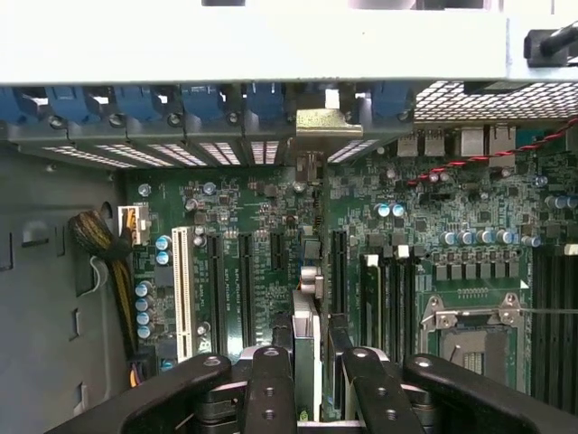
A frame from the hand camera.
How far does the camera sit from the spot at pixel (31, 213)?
Roughly 0.146 m
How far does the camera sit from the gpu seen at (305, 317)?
Roughly 0.142 m
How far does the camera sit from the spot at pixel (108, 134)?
Roughly 0.125 m
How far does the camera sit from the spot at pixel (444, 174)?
Roughly 0.232 m
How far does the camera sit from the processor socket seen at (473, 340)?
Roughly 0.248 m
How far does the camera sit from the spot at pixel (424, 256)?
Roughly 0.246 m
